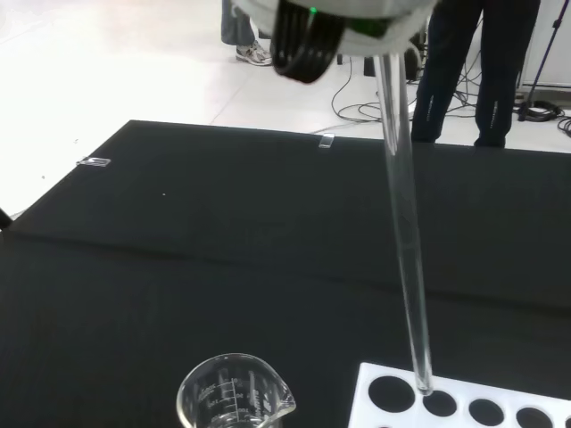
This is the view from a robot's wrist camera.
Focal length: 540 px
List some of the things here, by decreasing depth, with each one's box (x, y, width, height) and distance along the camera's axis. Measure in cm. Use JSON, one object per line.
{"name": "black tripod stand", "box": [518, 0, 51, 121], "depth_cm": 267.5}
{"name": "clear glass beaker", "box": [177, 353, 119, 75], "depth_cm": 38.6}

